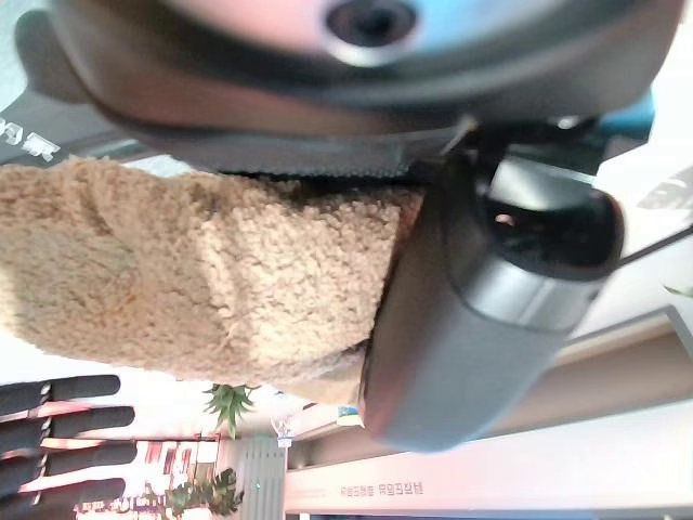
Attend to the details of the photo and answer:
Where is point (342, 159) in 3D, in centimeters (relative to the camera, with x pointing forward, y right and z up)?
(6.0, -0.3, 2.1)

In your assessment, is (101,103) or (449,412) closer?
(101,103)

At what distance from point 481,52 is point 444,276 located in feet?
0.117

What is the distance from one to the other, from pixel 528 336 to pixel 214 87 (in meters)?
0.067

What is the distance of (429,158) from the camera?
0.203 ft

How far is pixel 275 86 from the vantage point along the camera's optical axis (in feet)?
0.157

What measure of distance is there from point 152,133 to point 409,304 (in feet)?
0.192

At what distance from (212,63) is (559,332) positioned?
0.072 metres

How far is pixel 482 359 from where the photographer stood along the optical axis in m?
0.068

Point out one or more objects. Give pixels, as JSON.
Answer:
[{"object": "cloth", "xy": [207, 287]}]

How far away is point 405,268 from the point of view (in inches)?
2.98

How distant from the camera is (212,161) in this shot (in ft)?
0.201

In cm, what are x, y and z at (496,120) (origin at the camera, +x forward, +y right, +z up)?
(5.3, 2.2, 2.5)

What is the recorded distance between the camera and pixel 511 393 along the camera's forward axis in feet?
0.258

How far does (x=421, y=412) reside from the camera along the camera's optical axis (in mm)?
87

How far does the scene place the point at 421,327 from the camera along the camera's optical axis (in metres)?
0.071

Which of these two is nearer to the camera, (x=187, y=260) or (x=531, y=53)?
(x=531, y=53)
